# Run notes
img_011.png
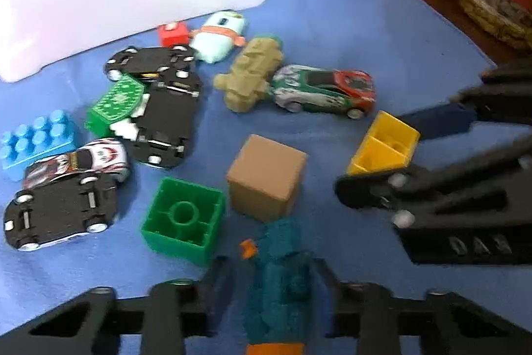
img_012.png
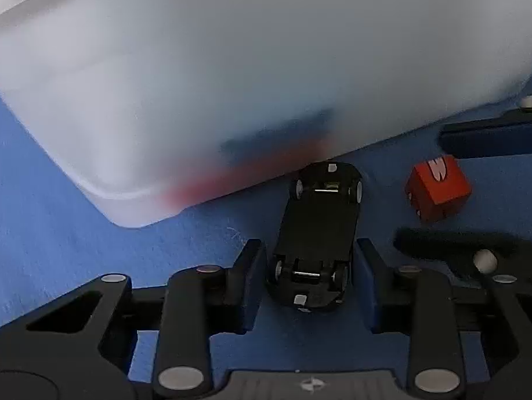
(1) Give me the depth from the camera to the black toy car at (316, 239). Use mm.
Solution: 155
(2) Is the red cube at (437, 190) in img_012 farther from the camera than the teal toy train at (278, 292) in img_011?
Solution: Yes.
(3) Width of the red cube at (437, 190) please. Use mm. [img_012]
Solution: 26
